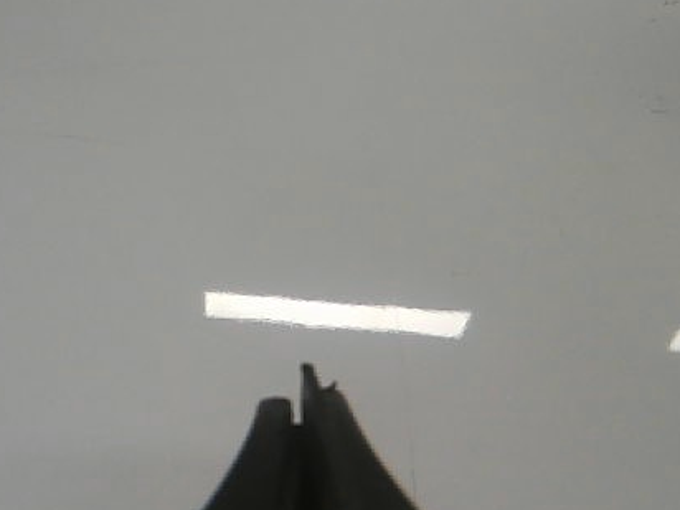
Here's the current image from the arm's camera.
Check: pixel (448, 322) nearer than 80 centimetres to camera?
Answer:
Yes
I'd like the distance from the camera to pixel (210, 299). Roughly is fine.
Answer:
37 centimetres
how far the bare board at pixel (17, 108) from pixel (571, 278)
Roughly is fine.
Answer:
28 centimetres
Length of the straight line joining pixel (401, 96) and pixel (210, 299)? Roughly is fine.
Answer:
13 centimetres
What's the straight distance from pixel (307, 355) over to pixel (48, 104)? Roughly is fine.
Answer:
17 centimetres
Checking: how far is the bare board at pixel (17, 108) from my camera right now? Roughly is fine.
Answer:
38 centimetres
Distance from camera to pixel (203, 147): does it exceed 60 centimetres?
Answer:
No
Depth estimate for pixel (401, 96), please. Roughly is fine.
Answer:
40 centimetres
